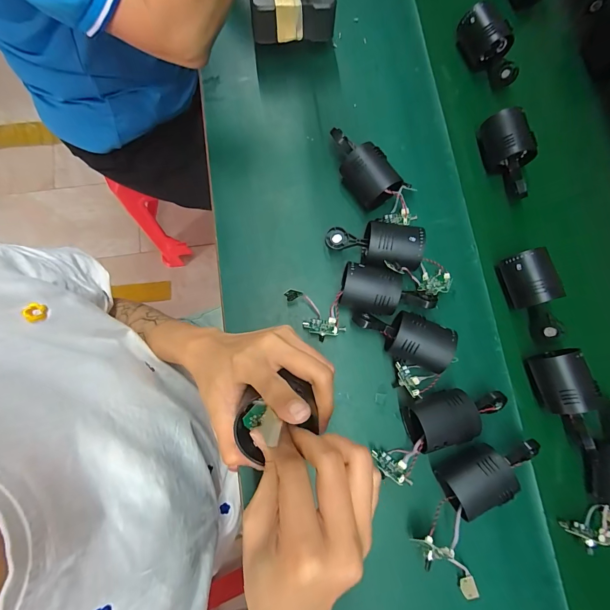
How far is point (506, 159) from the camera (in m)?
0.423
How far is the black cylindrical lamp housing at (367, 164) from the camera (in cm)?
42.7
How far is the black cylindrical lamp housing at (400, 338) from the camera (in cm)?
38.5
